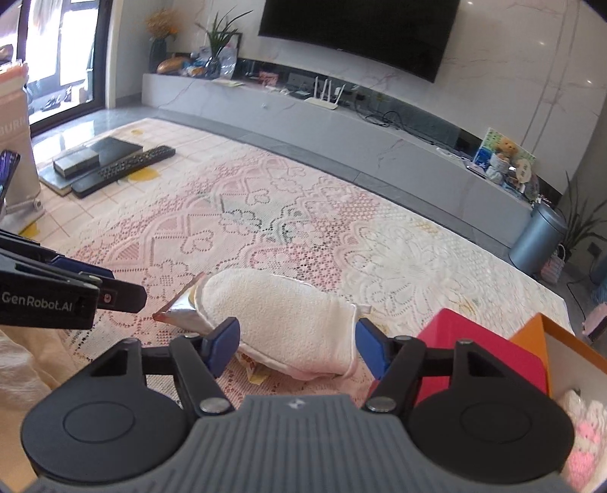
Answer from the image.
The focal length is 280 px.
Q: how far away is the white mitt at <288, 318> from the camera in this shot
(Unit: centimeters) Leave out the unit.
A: 23.5
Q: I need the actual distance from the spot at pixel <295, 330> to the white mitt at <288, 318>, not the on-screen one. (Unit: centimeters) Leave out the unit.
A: 1.3
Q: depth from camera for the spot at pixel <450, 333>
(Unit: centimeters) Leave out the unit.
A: 16.0
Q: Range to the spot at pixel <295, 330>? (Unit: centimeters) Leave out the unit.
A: 22.9
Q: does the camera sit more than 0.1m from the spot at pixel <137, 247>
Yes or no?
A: yes
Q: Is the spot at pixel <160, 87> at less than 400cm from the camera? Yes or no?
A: yes
